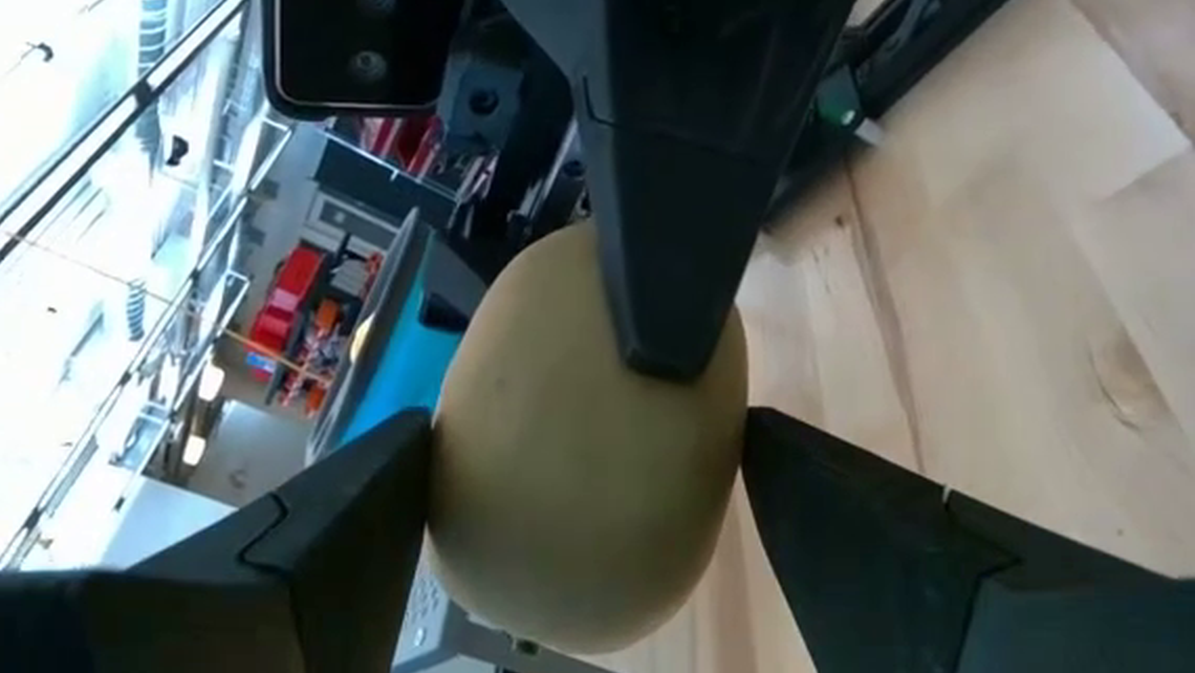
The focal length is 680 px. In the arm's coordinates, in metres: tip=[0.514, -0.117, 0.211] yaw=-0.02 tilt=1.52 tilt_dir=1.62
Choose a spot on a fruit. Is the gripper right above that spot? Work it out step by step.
Fruit: pixel (575, 445)
Where the gripper would land: (592, 443)
Gap right in the picture ~ 0.006 m, after correcting for the viewing angle (in raw pixels, the point is left of the landing spot)
Gap up in the picture ~ -0.015 m
Picture right, in the arm's axes = (cos(yaw), sin(yaw)) = (cos(-0.02), sin(-0.02)) = (1.000, -0.020)
Picture up, in the arm's axes = (-sin(yaw), cos(yaw)) = (0.020, 1.000)
Move = gap right * picture right + gap up * picture up = 0.006 * (1.000, -0.020) + (-0.015) * (0.020, 1.000) = (0.006, -0.015) m
Target = tip + move = (0.514, -0.117) + (0.006, -0.015) = (0.520, -0.132) m
Length of the move = sqrt(0.006**2 + (-0.015)**2) = 0.016 m
Lined up (within 0.02 m)? 0.016 < 0.02, so yes
